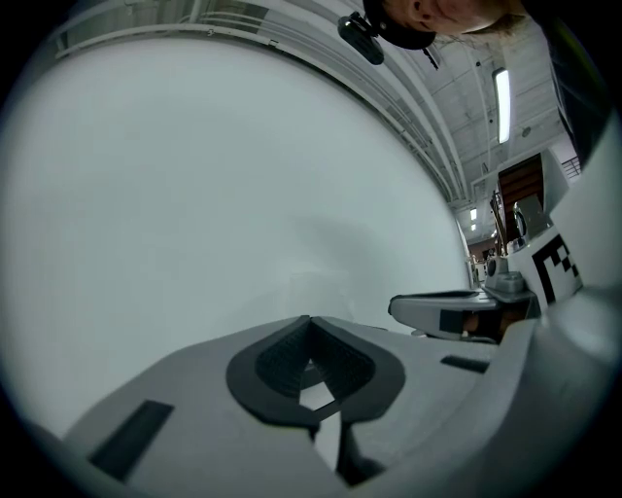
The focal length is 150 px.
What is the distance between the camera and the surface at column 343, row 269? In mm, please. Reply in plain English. The camera is 287 mm from the surface at column 343, row 269.
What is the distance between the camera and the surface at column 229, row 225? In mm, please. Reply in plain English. The camera is 195 mm from the surface at column 229, row 225.
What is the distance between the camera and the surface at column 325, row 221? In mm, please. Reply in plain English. The camera is 291 mm from the surface at column 325, row 221.
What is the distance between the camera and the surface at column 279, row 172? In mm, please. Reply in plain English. The camera is 261 mm from the surface at column 279, row 172.
